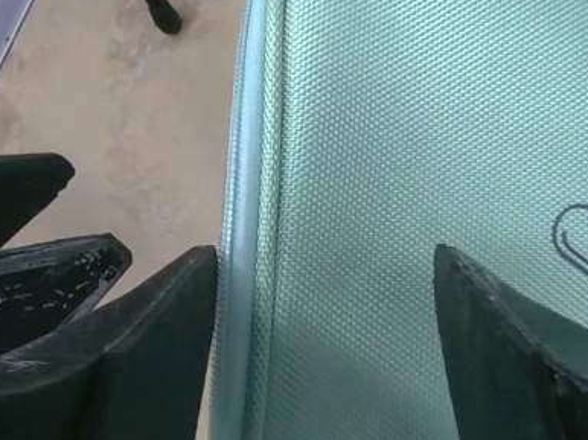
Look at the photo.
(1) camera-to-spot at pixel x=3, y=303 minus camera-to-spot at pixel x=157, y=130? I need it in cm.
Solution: Depth difference is -27.7 centimeters.
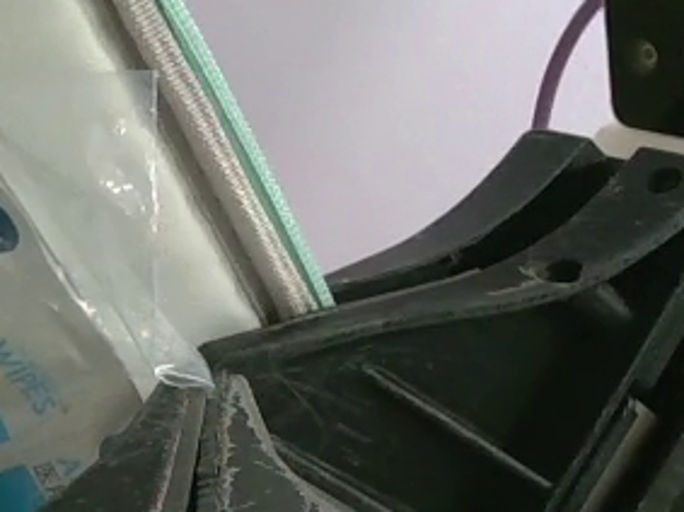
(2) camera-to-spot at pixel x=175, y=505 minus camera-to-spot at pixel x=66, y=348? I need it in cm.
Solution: Depth difference is -5.8 centimeters.
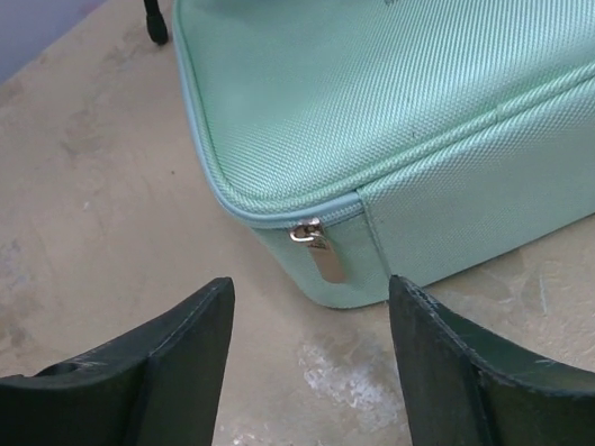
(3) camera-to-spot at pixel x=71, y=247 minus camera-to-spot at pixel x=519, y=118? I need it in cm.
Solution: Depth difference is 17.6 centimeters.
